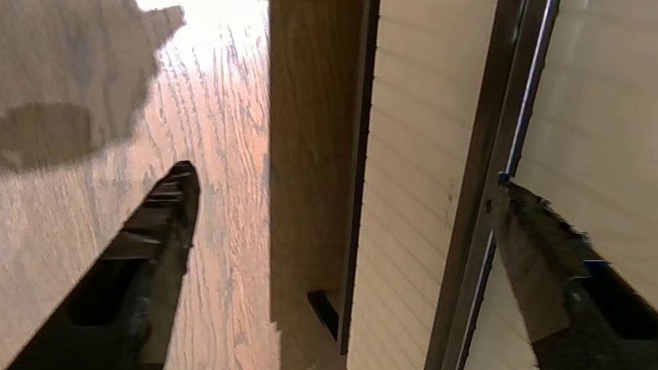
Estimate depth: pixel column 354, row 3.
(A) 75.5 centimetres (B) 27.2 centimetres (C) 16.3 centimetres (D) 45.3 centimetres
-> D
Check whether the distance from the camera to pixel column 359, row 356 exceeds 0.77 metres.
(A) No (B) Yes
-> A
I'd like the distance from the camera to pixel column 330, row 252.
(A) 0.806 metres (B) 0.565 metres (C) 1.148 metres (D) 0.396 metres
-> B
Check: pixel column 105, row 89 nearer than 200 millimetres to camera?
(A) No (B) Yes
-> A
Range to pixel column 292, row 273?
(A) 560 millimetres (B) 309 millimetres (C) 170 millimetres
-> A
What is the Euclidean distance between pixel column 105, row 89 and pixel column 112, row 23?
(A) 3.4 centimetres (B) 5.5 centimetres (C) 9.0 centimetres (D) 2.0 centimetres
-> B
